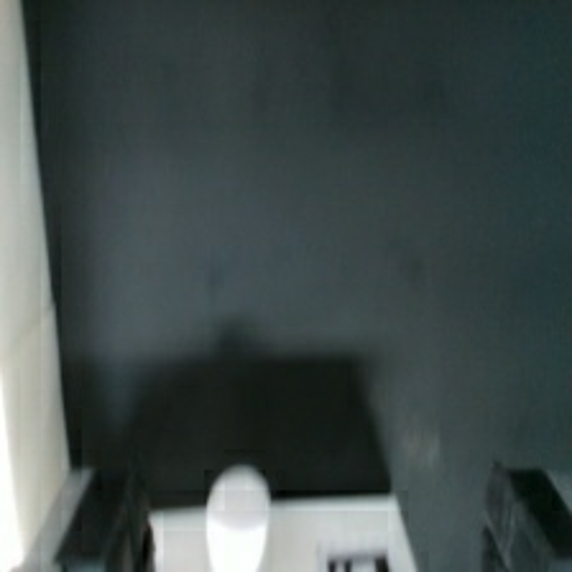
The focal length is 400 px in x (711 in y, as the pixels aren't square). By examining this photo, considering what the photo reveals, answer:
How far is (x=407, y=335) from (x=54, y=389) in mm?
119

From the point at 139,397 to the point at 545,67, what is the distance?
0.146 metres

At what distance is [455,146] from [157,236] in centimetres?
9.7

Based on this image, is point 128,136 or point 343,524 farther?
point 343,524

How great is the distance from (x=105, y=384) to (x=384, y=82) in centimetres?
10.7

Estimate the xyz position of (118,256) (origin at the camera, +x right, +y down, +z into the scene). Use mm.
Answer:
(-55, -4, 130)

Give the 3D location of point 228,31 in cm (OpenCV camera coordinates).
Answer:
(-1.8, -4.2, 12.0)

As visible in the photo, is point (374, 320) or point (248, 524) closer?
point (248, 524)

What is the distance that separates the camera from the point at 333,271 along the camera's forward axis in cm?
13.5

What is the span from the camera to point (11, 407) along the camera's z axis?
114 millimetres

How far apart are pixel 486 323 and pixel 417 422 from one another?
1.22 inches

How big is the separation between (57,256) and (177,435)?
0.166ft

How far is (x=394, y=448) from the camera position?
0.486ft

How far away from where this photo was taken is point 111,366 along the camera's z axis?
0.136m

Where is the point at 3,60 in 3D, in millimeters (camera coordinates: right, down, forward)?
(-77, -33, 108)

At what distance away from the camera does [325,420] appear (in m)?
0.144

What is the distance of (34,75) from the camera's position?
11.9 centimetres

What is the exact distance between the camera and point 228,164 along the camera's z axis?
0.127 metres

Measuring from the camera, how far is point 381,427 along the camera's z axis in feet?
0.480

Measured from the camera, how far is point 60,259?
0.129m
